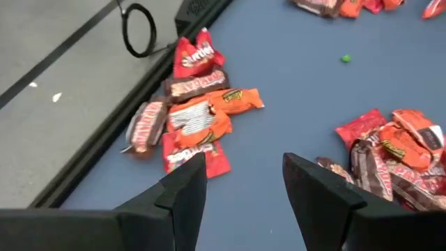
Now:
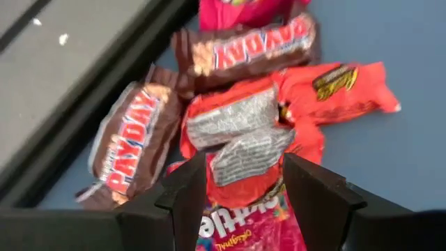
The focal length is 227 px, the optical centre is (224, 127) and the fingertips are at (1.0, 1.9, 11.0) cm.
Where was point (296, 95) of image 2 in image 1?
[215, 101]
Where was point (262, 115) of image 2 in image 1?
[202, 110]
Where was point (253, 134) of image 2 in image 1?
[198, 117]
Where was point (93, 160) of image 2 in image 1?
[128, 133]
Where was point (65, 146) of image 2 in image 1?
[116, 128]
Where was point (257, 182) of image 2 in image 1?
[200, 134]
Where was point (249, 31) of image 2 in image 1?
[195, 78]
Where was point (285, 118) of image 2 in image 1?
[211, 111]
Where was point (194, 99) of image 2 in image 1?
[173, 106]
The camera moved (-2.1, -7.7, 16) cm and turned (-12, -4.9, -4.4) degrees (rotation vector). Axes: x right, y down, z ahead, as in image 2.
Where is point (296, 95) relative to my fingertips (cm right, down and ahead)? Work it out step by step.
Same point in image 1: (215, 101)
Lens distortion: small
With the camera's turn undone = (215, 101) rotated by (12, 4.9, 4.4) degrees = (239, 51)
Parallax in x = 239 − 296 = -57 px
Pixels from centre = 239 − 224 = 15 px
Depth = (focal length × move right − pixels from centre × move ahead) ÷ parallax = (227 × (-2.1) − 15 × 16) ÷ (-57) = (-476.7 − 240) ÷ (-57) = -716.7 ÷ (-57) = 12.6 cm
Right of the camera = (x − centre x) × depth ÷ focal length = (296 − 224) × 12.6 ÷ 227 = 4.0 cm
Down from the camera = (y − centre y) × depth ÷ focal length = (95 − 127) × 12.6 ÷ 227 = -1.8 cm
From the fingertips = (right, down, depth) − fingertips = (4.0, -1.8, 12.6) − (1.0, 1.9, 11.0) = (3.0, -3.7, 1.6) cm
Between the fingers? no
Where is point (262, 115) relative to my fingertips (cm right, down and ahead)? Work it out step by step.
Same point in image 1: (202, 110)
Lens distortion: small
With the camera's turn undone = (202, 110) rotated by (12, 4.9, 4.4) degrees = (224, 60)
Parallax in y = 60 − 115 = -55 px
Pixels from centre = 60 − 127 = -67 px
Depth = (focal length × move down − pixels from centre × move ahead) ÷ parallax = (227 × (-7.7) − (-67) × 16) ÷ (-55) = (-1747.9 − (-1072)) ÷ (-55) = -675.9 ÷ (-55) = 12.3 cm
Right of the camera = (x − centre x) × depth ÷ focal length = (262 − 224) × 12.3 ÷ 227 = 2.1 cm
Down from the camera = (y − centre y) × depth ÷ focal length = (115 − 127) × 12.3 ÷ 227 = -0.7 cm
From the fingertips = (right, down, depth) − fingertips = (2.1, -0.7, 12.3) − (1.0, 1.9, 11.0) = (1.1, -2.6, 1.3) cm
Between the fingers? no
